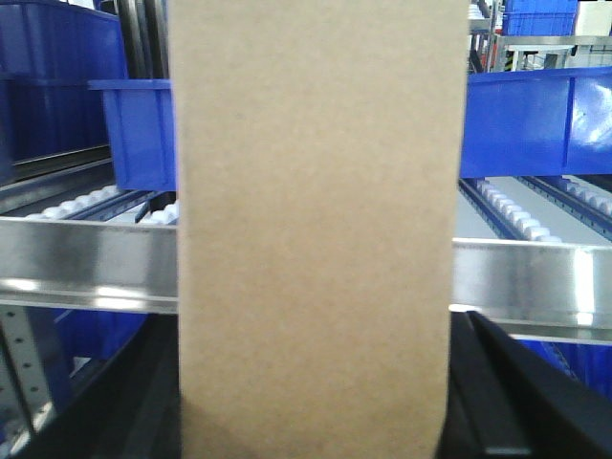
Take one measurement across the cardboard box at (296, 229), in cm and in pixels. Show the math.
Real size ≈ 4.6 cm
Edge pixels: (178, 229), (452, 229)
Size in pixels = 452 − 178 = 274 px
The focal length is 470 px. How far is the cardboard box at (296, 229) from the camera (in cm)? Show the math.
Distance from the camera = focal length × real size / size in pixels = 470 × 4.6 / 274 = 7.9 cm
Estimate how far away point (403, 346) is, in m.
0.083
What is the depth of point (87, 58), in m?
1.079
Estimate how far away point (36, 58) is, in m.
0.953
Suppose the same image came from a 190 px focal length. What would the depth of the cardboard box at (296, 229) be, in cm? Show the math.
Distance from the camera = focal length × real size / size in pixels = 190 × 4.6 / 274 = 3.2 cm
